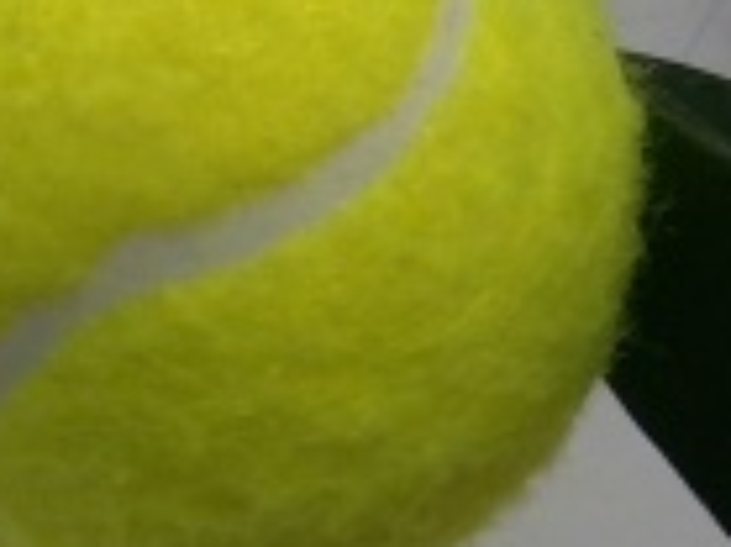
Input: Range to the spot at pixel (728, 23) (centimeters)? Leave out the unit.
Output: 32
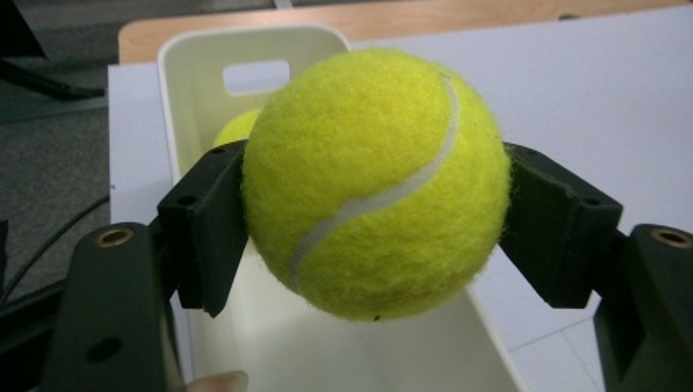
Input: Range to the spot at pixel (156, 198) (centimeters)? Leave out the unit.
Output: 24
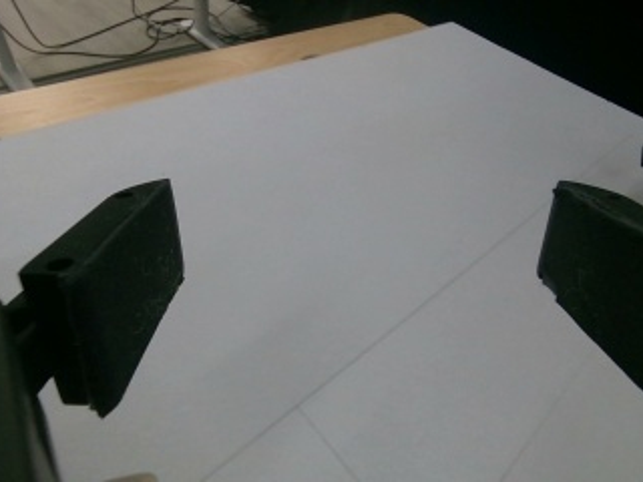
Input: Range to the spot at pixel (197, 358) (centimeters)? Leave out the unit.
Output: 24
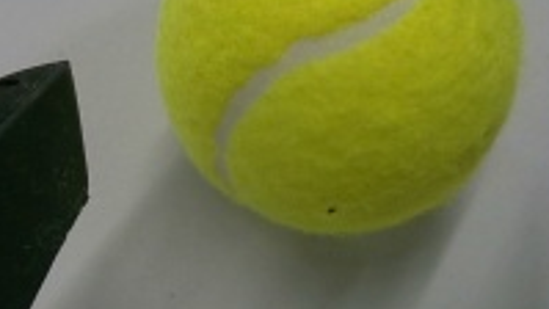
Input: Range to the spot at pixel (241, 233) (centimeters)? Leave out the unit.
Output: 13
